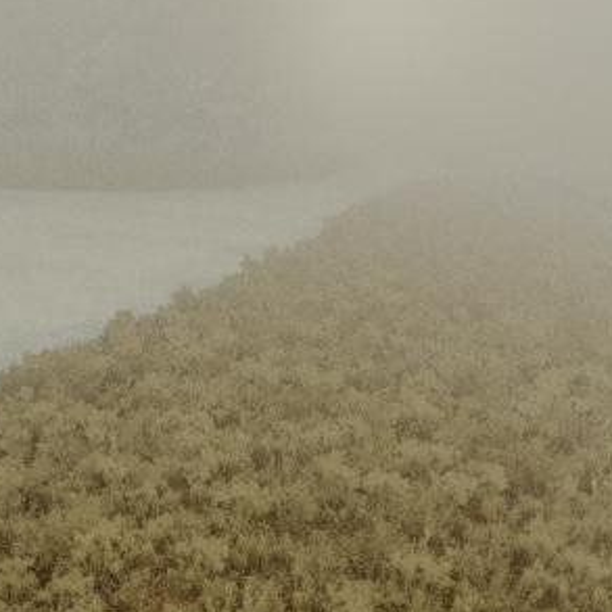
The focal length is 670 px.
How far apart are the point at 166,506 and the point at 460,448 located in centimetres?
447

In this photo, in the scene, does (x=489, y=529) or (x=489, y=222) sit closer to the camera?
(x=489, y=529)

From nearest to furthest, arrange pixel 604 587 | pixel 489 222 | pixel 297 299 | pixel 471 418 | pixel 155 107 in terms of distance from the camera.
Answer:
pixel 604 587
pixel 471 418
pixel 297 299
pixel 489 222
pixel 155 107

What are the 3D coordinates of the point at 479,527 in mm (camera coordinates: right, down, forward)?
(2015, 2546, 7720)

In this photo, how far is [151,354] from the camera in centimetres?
1305

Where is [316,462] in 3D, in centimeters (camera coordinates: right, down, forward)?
(16, 213, 925)

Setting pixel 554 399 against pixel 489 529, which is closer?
pixel 489 529

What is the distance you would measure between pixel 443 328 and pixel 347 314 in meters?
2.14

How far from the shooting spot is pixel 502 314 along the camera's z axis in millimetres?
16056

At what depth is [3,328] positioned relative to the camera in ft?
48.4

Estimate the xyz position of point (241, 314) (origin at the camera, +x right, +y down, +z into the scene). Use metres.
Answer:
(-1.45, 0.16, 15.34)

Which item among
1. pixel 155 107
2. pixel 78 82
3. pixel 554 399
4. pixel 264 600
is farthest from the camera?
pixel 155 107

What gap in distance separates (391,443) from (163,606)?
4347mm

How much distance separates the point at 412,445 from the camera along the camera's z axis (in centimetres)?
927

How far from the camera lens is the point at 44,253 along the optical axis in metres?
21.5

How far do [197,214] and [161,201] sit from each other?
9.28 ft

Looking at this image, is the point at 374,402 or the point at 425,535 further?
the point at 374,402
